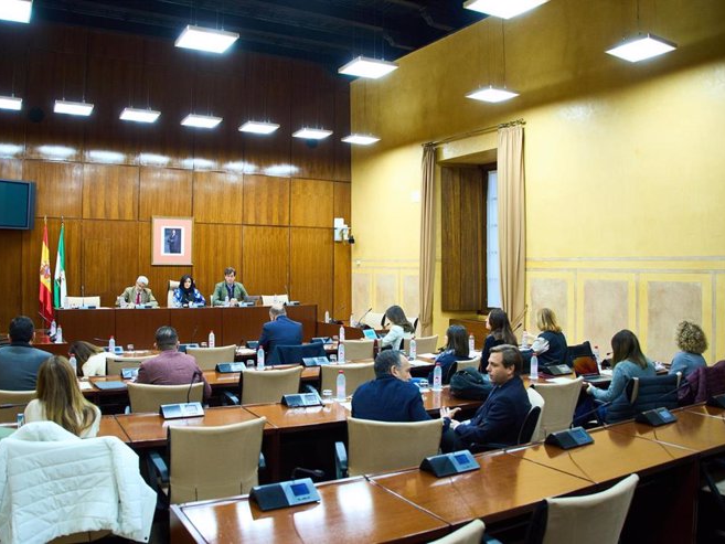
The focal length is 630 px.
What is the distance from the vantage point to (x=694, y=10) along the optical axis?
6892mm

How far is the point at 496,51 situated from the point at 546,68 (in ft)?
3.55

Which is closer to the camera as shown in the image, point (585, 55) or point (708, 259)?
point (708, 259)

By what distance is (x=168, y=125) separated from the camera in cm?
1149

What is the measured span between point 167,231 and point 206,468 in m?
8.85

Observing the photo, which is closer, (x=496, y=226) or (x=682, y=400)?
(x=682, y=400)

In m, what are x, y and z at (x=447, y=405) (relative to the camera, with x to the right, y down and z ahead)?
(0.57, 0.89, 4.24)

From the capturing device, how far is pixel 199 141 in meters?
11.8

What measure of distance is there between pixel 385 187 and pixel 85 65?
222 inches

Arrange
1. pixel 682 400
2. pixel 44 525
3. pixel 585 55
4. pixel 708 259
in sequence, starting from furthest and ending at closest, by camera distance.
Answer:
pixel 585 55
pixel 708 259
pixel 682 400
pixel 44 525

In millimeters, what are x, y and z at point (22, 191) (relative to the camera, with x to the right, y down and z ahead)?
(-5351, -1268, 9950)

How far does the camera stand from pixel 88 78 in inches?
425

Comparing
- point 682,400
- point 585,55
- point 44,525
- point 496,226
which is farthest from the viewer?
point 496,226

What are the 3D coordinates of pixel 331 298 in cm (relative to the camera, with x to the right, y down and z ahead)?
(-63, 54, 1289)

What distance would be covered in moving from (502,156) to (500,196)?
0.60 meters

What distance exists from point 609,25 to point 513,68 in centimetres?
160

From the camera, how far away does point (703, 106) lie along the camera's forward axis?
6.80 metres

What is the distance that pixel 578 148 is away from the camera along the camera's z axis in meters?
8.24

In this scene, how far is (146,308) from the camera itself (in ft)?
30.8

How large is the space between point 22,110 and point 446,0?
7.16 metres

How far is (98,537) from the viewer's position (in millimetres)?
2657

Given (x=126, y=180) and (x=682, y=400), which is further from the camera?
(x=126, y=180)

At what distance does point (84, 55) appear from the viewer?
423 inches
